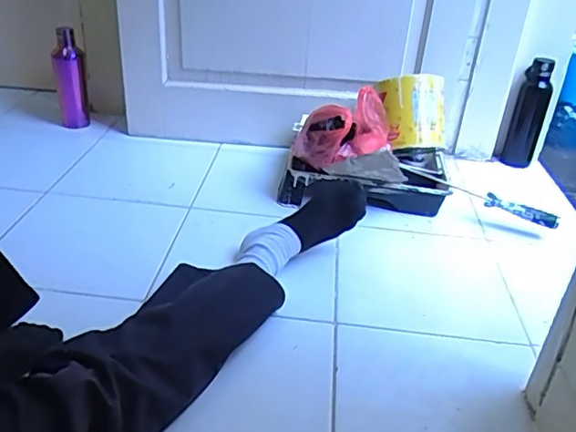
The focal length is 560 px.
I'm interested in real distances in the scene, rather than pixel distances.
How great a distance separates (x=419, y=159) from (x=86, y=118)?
0.84 meters

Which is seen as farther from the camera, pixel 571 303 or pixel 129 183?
pixel 129 183

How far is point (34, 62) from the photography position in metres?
1.32

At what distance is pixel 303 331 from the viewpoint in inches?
32.87

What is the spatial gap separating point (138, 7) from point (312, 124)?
51.7 cm

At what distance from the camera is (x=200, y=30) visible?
1.34m

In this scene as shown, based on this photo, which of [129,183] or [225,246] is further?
[129,183]

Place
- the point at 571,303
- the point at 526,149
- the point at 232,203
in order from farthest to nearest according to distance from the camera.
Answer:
the point at 526,149, the point at 232,203, the point at 571,303

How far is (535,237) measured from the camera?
1.11m

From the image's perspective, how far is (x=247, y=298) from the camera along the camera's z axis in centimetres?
82.3

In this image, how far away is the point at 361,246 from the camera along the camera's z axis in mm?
1058

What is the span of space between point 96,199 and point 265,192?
35.0cm

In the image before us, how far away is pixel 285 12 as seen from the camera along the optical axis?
1.31 meters

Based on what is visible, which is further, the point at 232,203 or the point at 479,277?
the point at 232,203

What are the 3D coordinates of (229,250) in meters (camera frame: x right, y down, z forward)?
(-0.108, 0.063, 1.030)

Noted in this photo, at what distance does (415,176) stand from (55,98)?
1.08 metres

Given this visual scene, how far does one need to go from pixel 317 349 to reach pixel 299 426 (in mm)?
136

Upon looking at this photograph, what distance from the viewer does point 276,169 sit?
126.5cm

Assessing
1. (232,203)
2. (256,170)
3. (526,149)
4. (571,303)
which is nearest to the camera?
(571,303)

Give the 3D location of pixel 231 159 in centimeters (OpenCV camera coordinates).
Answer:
(-13.6, -13.6, 133.6)

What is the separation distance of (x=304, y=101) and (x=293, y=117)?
47mm

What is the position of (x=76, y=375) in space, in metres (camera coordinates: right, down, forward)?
(-0.215, 0.161, 0.565)

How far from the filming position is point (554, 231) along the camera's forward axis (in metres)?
1.08
